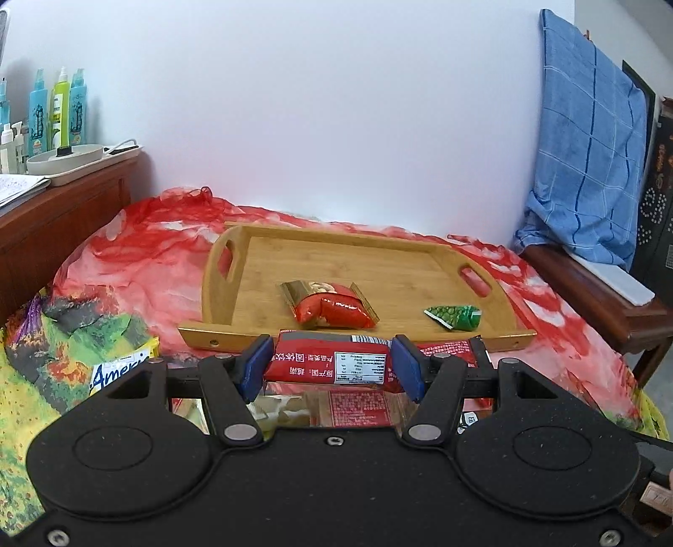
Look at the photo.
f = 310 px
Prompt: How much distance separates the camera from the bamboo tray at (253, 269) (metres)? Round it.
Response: 0.38

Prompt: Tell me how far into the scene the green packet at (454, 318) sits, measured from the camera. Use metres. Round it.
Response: 0.32

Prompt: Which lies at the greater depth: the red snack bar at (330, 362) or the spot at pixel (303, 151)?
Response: spot at pixel (303, 151)

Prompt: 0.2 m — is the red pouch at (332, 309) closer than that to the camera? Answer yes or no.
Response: No

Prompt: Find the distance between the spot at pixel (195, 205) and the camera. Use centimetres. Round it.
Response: 62

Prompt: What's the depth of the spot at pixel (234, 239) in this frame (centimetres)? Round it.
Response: 40

